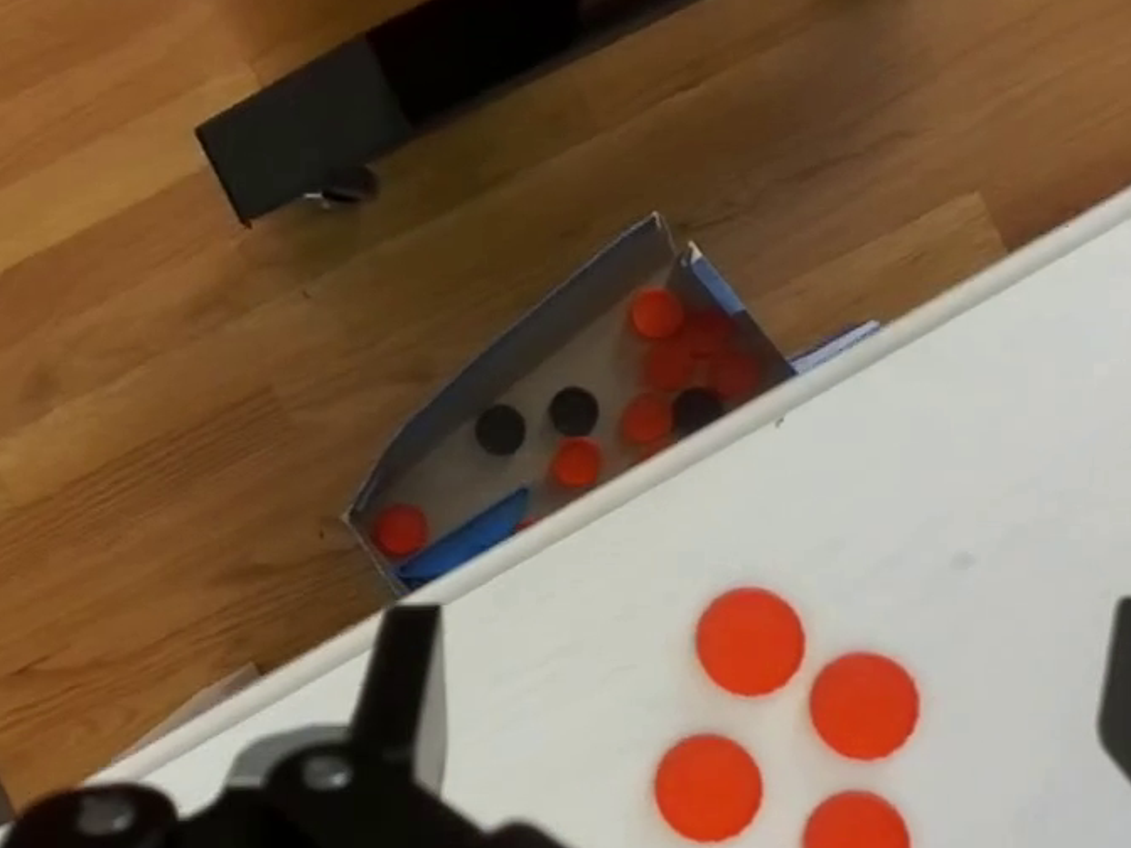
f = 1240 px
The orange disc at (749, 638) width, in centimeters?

3.2 centimeters

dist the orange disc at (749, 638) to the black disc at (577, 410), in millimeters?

434 millimeters

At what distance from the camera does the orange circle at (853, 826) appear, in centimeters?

36.8 centimeters

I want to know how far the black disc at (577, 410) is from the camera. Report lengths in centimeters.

78.3 centimeters

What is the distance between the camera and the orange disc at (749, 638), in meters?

0.362 meters

